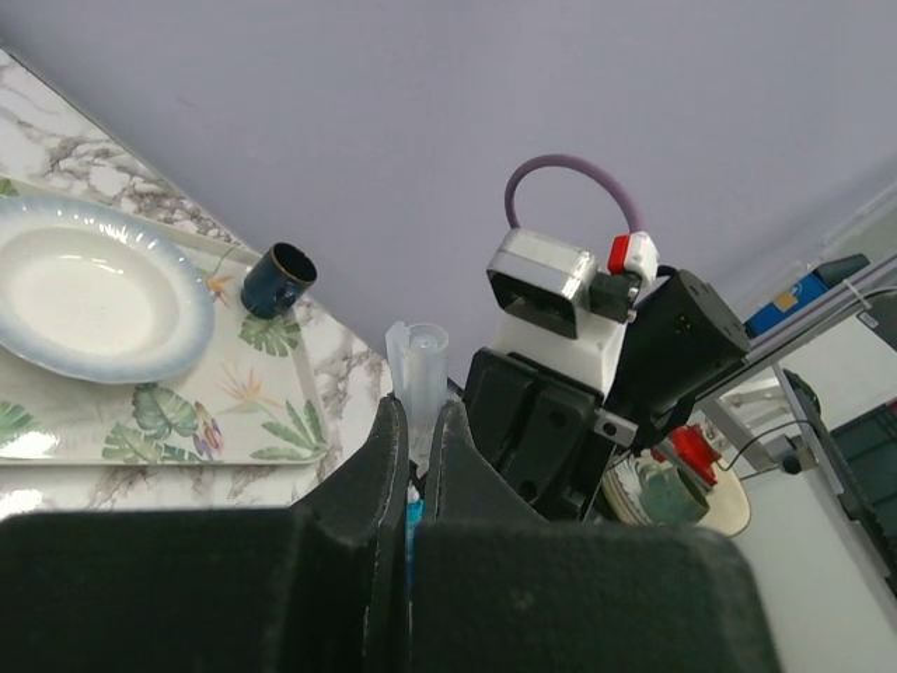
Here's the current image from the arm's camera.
Compared to 11 centimetres, is the dark cup wider? Write 1 for yes and 0 for no. Answer: 0
Before I go further, how long is the dark cup? Answer: 9.7 centimetres
Compute the norm of the vector from the white plate at x=104, y=302 to the translucent pen cap at x=415, y=347. Answer: 49.8 centimetres
